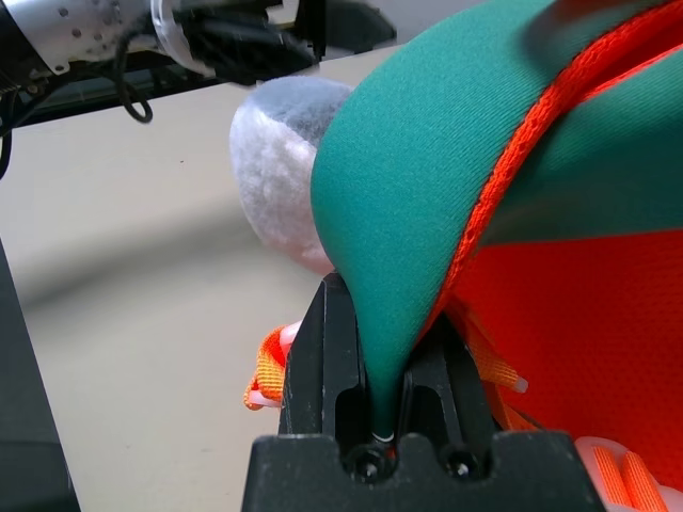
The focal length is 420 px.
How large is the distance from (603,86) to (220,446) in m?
0.259

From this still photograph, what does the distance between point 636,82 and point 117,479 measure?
288 millimetres

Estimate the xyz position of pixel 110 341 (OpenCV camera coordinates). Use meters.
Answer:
(-0.171, 0.066, 0.318)

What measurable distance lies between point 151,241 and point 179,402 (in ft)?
0.660

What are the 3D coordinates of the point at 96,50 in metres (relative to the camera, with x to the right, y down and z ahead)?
(-0.165, -0.142, 0.287)

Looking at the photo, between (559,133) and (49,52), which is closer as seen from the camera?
(559,133)

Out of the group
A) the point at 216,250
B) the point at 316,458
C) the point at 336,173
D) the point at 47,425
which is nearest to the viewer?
the point at 316,458

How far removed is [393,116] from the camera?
79mm

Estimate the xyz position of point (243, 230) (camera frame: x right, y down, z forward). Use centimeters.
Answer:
(-9.4, -2.6, 43.3)

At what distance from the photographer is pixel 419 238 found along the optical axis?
7.7cm

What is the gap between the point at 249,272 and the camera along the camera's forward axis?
0.382 m

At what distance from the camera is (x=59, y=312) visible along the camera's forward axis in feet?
1.128

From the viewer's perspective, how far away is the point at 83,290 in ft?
1.194

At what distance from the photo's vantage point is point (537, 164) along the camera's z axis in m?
0.079

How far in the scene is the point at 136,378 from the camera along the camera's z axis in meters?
0.292

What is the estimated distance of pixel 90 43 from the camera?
0.920 ft

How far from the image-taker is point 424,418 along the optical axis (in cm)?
8.2

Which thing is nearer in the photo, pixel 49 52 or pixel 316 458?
pixel 316 458

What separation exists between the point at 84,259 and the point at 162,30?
9.45 inches

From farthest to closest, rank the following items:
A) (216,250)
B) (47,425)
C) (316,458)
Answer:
(216,250) > (47,425) > (316,458)

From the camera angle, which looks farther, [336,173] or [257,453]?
[336,173]

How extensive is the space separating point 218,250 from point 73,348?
0.147 meters

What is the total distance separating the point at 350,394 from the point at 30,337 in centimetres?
34.1
